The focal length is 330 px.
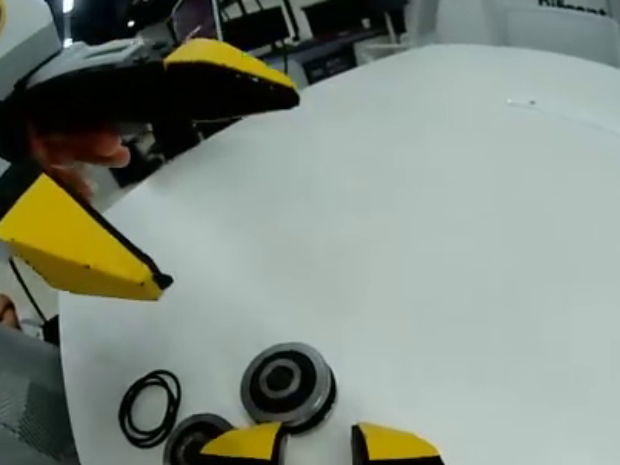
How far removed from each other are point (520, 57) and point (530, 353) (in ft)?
2.58

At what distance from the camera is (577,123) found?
0.27 meters

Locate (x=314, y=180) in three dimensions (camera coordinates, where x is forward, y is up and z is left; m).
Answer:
(0.304, 0.049, -0.004)

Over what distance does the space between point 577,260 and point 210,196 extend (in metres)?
0.35

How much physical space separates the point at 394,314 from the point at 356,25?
2.88m

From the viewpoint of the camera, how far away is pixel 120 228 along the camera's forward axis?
384mm

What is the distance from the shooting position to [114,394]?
169 millimetres

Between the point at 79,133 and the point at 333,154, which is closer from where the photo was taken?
the point at 79,133

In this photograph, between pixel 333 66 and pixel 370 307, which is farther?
pixel 333 66

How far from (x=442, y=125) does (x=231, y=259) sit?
0.27 m

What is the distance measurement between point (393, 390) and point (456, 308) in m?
0.06

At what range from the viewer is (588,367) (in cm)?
9.9

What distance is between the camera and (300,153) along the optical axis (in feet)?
1.21

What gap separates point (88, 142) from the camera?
123 millimetres

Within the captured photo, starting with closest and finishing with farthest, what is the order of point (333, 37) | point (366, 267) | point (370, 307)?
point (370, 307) < point (366, 267) < point (333, 37)

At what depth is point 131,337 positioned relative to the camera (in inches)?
8.18

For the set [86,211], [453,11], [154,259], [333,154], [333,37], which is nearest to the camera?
[86,211]

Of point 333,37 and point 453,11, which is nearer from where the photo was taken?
point 453,11

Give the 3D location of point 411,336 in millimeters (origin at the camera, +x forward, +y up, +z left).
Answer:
(148, -50, -50)

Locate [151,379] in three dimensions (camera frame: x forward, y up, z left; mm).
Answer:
(170, -89, 100)

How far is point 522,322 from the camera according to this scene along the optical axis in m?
0.13

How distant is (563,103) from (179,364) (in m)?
0.53

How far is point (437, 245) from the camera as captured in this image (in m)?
0.19
